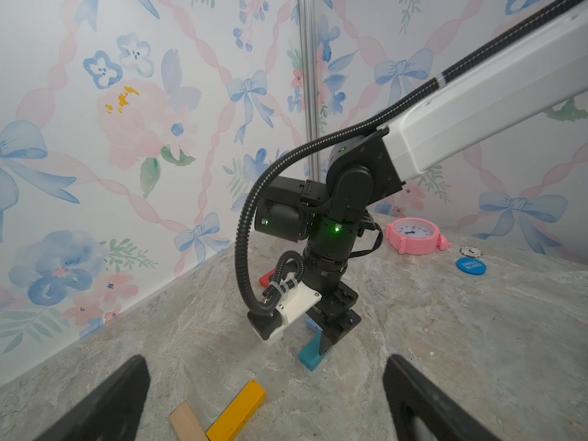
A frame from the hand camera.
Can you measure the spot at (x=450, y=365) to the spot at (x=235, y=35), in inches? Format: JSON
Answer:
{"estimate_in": 31.5}
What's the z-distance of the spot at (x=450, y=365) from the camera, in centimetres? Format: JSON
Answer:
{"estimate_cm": 39.7}
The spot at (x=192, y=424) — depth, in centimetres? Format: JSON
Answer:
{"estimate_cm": 32.7}
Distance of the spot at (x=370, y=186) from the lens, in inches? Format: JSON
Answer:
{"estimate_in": 10.1}
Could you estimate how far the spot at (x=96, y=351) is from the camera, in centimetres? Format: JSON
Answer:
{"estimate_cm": 44.9}
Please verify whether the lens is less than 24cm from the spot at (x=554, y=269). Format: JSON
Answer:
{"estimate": false}
